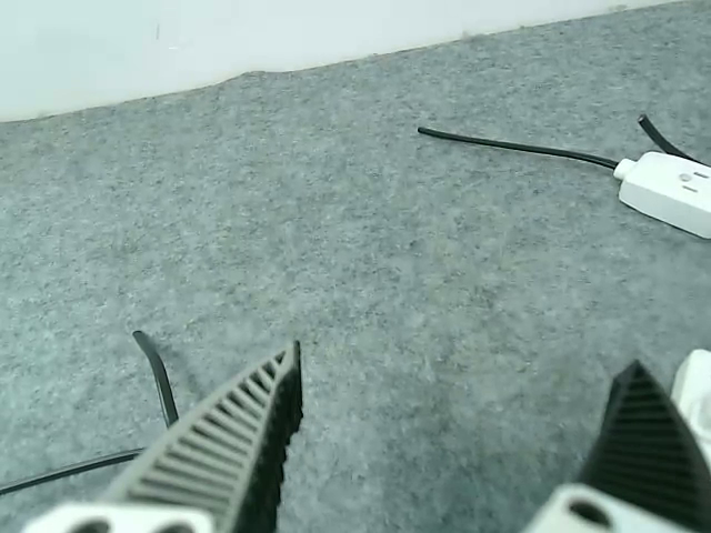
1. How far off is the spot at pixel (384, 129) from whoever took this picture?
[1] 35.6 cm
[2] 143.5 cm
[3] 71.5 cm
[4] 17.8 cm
1
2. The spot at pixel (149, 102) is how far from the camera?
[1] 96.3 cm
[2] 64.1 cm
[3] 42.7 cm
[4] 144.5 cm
3
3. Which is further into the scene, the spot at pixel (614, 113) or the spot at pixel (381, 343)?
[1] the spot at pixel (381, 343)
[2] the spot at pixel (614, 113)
2
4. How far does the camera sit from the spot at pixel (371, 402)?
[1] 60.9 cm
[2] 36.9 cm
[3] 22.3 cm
3
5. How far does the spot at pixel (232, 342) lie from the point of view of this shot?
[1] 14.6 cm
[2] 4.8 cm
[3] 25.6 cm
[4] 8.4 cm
3
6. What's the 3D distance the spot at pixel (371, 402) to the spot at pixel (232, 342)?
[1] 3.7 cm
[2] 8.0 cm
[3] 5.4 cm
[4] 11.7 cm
2
